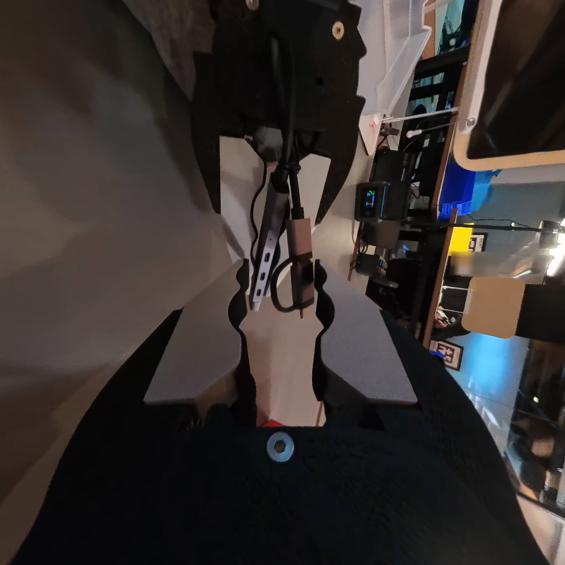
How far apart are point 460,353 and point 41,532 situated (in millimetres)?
2922

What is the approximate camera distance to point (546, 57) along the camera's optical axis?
33.4 cm

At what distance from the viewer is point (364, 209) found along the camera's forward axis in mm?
477

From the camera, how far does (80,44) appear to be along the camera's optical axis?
125 mm

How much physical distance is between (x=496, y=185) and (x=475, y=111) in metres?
3.850

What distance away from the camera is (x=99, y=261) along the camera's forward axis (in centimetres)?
14.9

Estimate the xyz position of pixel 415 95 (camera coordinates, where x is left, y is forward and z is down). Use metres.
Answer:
(-1.117, 1.992, -1.574)

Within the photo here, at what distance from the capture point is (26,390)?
0.132 m

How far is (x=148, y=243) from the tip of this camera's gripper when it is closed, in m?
0.099

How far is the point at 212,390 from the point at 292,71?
139mm

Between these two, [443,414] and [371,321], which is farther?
[371,321]

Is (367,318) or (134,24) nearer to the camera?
(367,318)

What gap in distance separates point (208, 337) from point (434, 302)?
5.604 feet

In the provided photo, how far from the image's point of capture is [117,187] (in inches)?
5.88

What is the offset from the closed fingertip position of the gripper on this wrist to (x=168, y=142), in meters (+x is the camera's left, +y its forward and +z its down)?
(0.081, 0.016, -0.086)

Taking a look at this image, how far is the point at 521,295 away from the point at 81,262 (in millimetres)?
1807

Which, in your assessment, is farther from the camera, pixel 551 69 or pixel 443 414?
pixel 551 69

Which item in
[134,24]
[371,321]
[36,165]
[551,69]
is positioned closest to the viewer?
[371,321]

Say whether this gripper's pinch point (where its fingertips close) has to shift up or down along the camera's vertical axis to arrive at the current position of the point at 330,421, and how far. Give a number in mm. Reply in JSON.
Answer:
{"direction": "down", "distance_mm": 47}

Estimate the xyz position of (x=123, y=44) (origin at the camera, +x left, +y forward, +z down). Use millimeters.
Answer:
(93, 139, -139)

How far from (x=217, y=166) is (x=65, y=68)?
8.9 centimetres

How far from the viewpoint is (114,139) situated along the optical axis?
144mm

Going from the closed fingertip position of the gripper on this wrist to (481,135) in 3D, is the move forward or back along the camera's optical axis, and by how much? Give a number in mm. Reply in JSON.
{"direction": "forward", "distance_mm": 241}

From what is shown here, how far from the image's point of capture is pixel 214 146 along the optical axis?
0.414ft

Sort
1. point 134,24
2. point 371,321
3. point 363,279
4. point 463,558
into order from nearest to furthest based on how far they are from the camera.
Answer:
point 463,558 < point 371,321 < point 134,24 < point 363,279

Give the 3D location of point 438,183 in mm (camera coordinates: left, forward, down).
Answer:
(-1007, 1534, -643)

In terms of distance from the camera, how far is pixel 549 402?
8.999 feet
